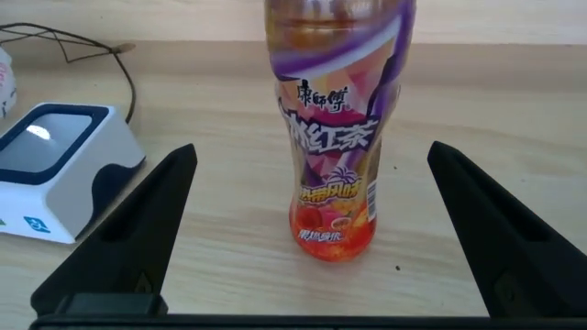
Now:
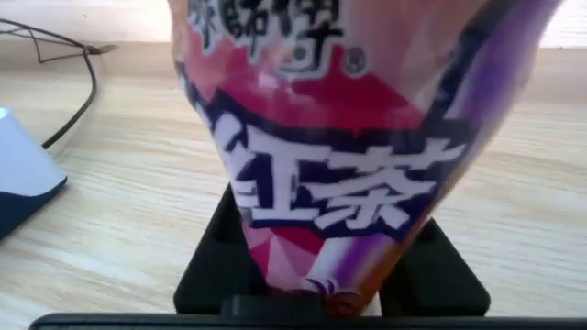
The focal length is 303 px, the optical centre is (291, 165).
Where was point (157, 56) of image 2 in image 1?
[176, 55]
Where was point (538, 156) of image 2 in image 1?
[477, 127]
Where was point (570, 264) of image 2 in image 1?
hidden
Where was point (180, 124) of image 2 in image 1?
[217, 113]
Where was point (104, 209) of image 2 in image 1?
hidden
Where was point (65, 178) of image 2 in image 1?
[145, 156]
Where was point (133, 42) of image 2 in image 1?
[148, 42]
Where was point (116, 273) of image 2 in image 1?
[206, 214]
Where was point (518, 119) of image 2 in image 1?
[466, 102]
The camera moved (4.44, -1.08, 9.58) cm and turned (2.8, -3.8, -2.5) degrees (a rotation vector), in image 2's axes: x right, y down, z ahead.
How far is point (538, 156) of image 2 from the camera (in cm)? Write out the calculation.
Match in image 1: (477, 127)
Lens distortion: small
Corrected for the turn = (477, 127) rotated by (-2.8, 3.8, 2.5) degrees = (506, 150)
Parallax in x = 506 - 538 = -32 px
Pixels from centre = 506 - 291 = 215 px
Depth = (focal length × move right - pixels from centre × move ahead) / parallax = (303 × 4.44 - 215 × 9.58) / (-32) = (1345.32 - 2059.7) / (-32) = -714.38 / (-32) = 22.3 cm
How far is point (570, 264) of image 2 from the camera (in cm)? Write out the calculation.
Match in image 1: hidden, so can't triangulate
Depth ≈ 16.2 cm
